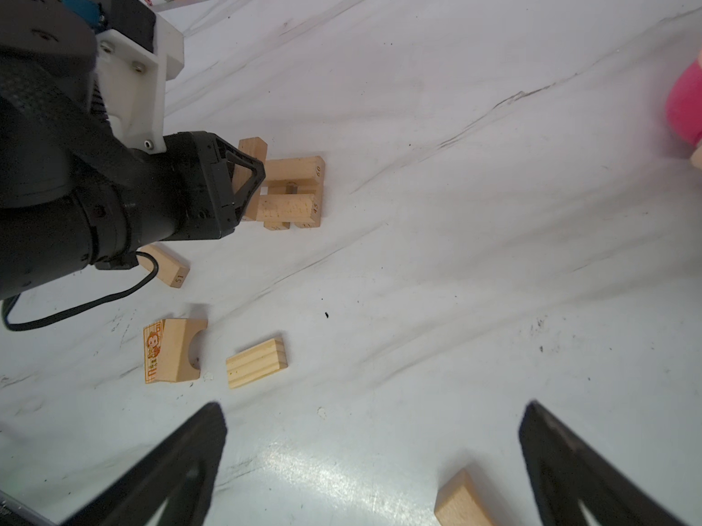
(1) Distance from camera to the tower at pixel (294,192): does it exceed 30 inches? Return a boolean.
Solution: False
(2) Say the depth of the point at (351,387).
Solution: 11.4 inches.
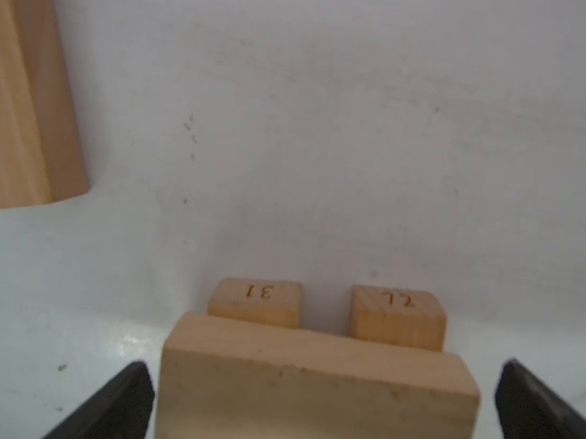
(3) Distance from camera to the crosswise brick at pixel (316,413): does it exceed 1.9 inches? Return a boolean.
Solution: True
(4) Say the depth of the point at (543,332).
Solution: 4.3 inches.
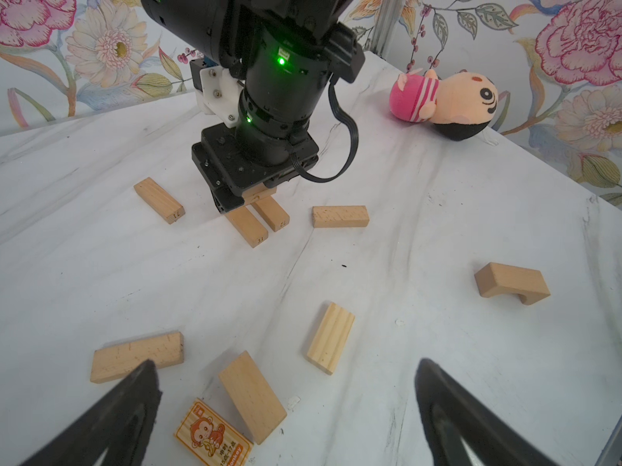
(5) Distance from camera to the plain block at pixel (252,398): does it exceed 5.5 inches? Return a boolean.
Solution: True
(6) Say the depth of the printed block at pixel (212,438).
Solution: 8.2 inches.
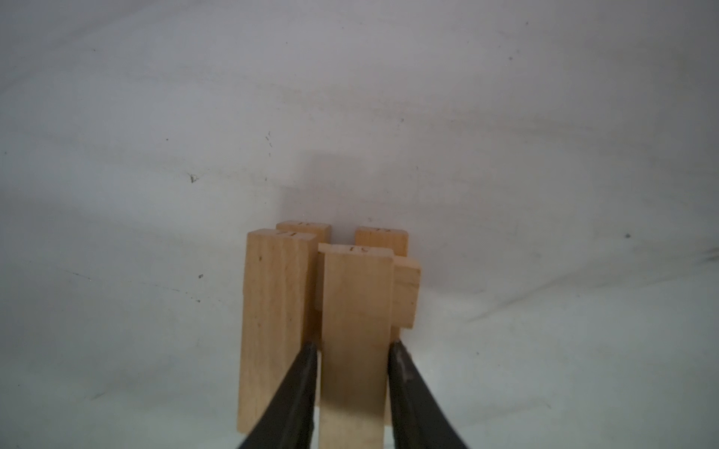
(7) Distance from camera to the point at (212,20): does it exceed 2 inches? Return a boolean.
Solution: True
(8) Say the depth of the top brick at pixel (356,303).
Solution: 3.5 inches.
